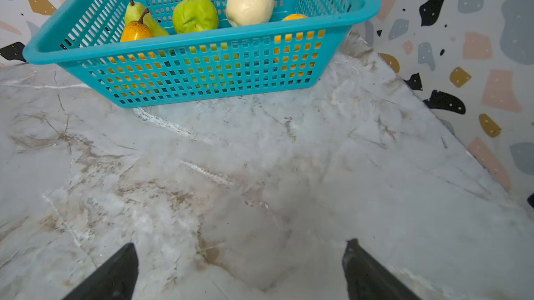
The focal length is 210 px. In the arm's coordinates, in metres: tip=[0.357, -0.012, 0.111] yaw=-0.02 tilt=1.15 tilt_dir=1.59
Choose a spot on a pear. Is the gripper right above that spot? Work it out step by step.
Pear: at (250, 0)
Going straight down, the gripper lands at: (253, 282)
Gap right in the picture ~ 0.010 m
Gap up in the picture ~ 0.315 m
Picture right, in the arm's axes = (cos(yaw), sin(yaw)) = (cos(-0.02), sin(-0.02)) = (1.000, -0.020)
Picture up, in the arm's axes = (-sin(yaw), cos(yaw)) = (0.020, 1.000)
Move = gap right * picture right + gap up * picture up = 0.010 * (1.000, -0.020) + 0.315 * (0.020, 1.000) = (0.016, 0.315) m
Target = tip + move = (0.357, -0.012) + (0.016, 0.315) = (0.373, 0.303) m
Length of the move = sqrt(0.016**2 + 0.315**2) = 0.315 m
Lined up (within 0.02 m)? 0.315 >= 0.02, so no
